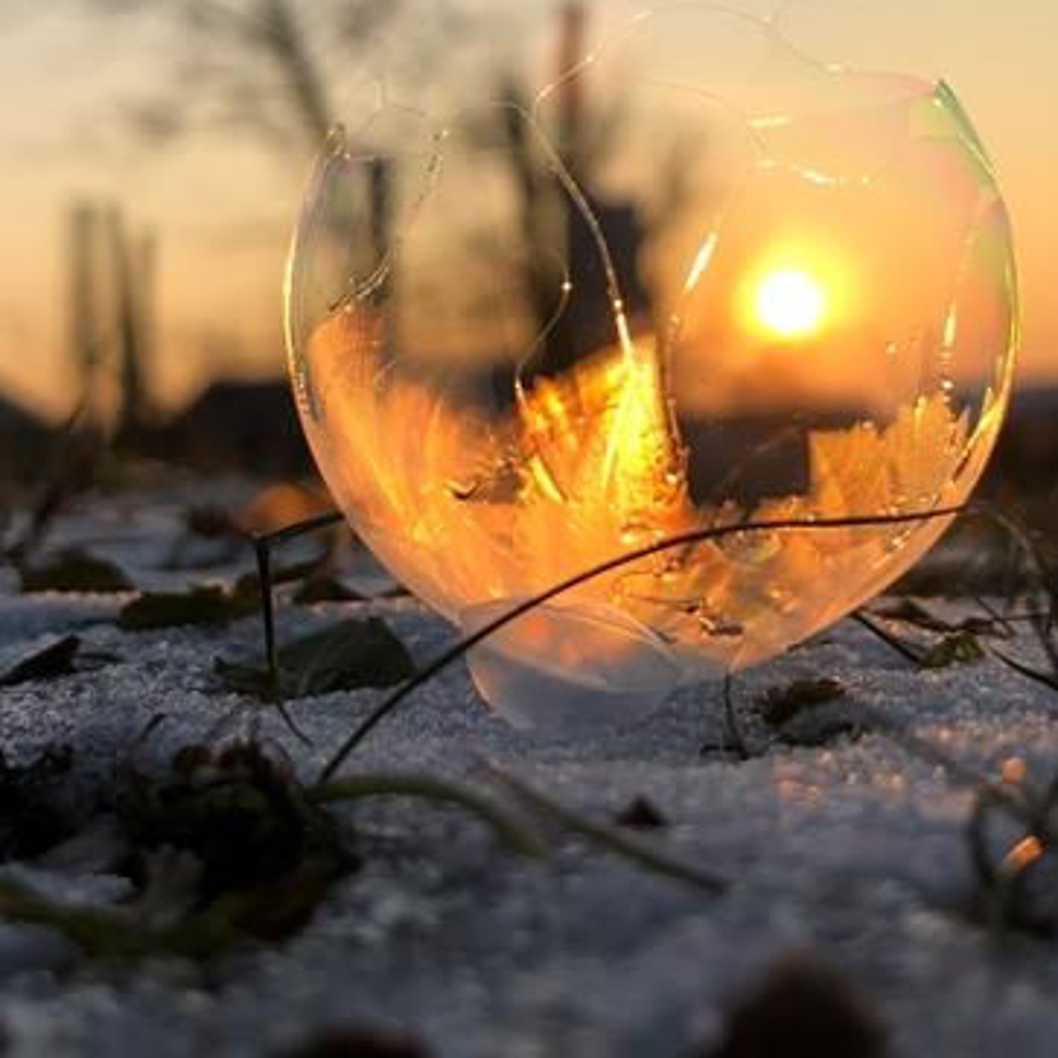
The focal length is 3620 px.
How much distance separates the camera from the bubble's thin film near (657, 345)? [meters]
0.373 m
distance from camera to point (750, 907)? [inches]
11.3 in
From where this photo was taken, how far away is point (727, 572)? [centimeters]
36.7 cm
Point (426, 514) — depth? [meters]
0.371 m
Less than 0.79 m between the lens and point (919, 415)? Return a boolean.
true
